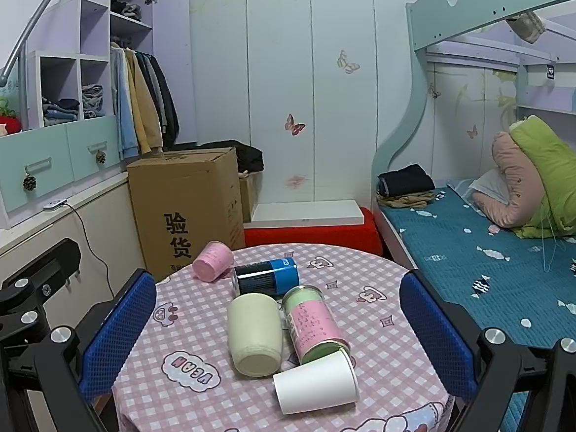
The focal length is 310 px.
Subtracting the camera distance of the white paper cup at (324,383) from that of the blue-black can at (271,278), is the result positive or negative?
Positive
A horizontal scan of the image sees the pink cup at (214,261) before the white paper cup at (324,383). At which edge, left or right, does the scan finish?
Right
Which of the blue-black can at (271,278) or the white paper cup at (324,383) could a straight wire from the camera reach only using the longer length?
The blue-black can
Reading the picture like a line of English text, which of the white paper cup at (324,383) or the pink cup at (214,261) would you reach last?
The white paper cup
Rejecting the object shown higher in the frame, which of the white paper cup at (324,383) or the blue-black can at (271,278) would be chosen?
The white paper cup
